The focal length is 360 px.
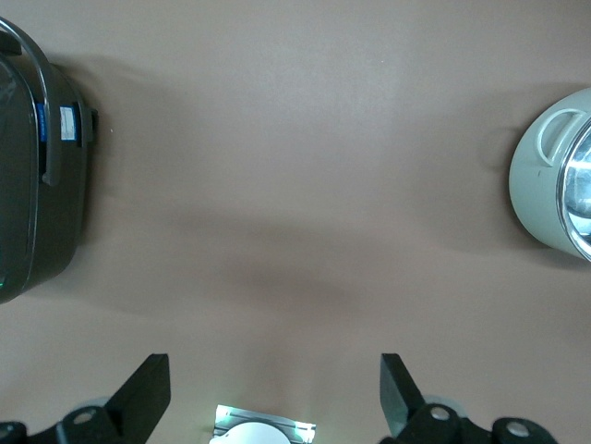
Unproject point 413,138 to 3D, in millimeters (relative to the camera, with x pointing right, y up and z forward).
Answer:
(181, 138, 561)

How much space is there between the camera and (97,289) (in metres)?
0.639

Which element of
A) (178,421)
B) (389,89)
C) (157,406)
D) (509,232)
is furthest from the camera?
(178,421)

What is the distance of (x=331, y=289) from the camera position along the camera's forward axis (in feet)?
2.040

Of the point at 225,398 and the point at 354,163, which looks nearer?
the point at 354,163

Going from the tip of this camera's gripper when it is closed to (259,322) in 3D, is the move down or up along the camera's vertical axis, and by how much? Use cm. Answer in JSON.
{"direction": "down", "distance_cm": 11.0}

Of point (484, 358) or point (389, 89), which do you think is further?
point (484, 358)

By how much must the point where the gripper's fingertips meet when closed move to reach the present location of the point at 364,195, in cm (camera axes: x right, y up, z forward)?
(11.8, 11.2, 41.9)

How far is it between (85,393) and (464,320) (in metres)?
0.725

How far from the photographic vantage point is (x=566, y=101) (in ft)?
1.604

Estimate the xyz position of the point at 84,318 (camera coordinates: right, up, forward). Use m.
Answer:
(-0.394, -0.170, 0.653)

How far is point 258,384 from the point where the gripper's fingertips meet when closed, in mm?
559

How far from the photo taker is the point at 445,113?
551mm

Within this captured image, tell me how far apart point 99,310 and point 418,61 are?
686mm

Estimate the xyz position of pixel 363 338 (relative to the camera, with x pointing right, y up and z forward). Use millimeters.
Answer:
(116, -200, 639)

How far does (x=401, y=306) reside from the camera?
2.045 ft

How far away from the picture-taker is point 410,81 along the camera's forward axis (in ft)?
1.781

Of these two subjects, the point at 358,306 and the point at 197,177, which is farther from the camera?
the point at 358,306

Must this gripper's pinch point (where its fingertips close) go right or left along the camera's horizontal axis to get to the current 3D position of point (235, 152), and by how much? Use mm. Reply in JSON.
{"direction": "left", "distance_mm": 90}

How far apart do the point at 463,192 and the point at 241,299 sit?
0.414 meters

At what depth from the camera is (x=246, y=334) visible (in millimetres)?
646

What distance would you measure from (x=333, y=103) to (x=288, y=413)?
565mm

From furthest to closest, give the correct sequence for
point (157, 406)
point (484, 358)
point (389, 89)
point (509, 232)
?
1. point (484, 358)
2. point (509, 232)
3. point (389, 89)
4. point (157, 406)

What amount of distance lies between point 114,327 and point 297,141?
47.5 centimetres

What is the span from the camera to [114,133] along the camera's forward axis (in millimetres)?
578

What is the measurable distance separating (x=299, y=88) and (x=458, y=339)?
1.662 ft

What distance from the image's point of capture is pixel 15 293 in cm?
48.5
